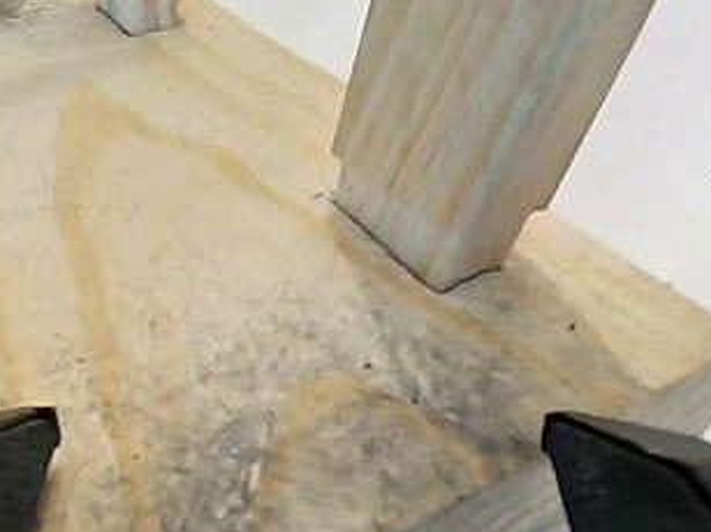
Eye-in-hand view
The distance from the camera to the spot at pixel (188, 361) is 11.0 centimetres.
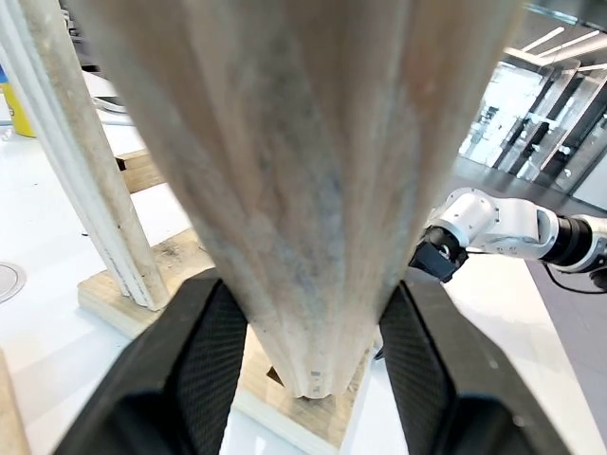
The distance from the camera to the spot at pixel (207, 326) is 6.3 centimetres.
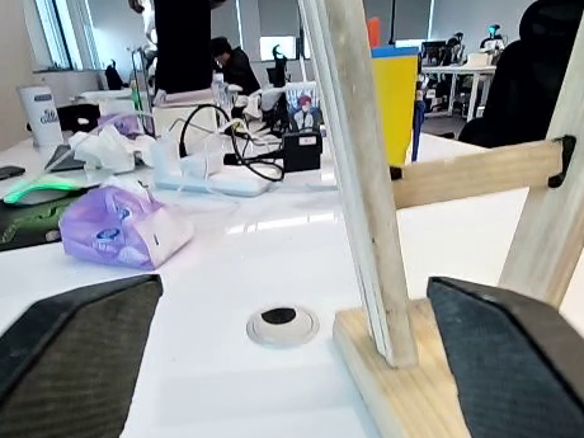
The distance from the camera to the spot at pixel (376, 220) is 19.1 centimetres.
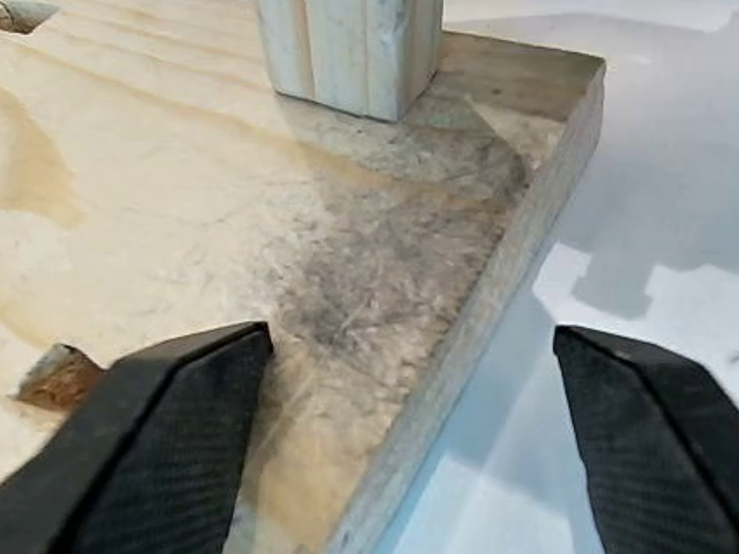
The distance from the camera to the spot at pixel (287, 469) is 8.8 centimetres.
